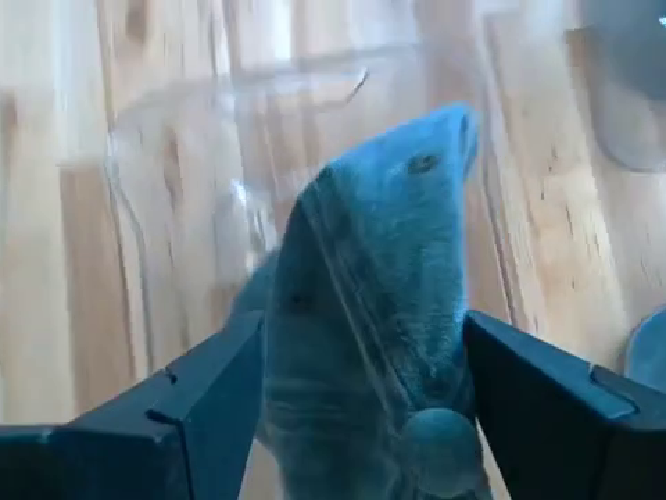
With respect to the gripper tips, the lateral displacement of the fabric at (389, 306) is 0.2 inches to the right.
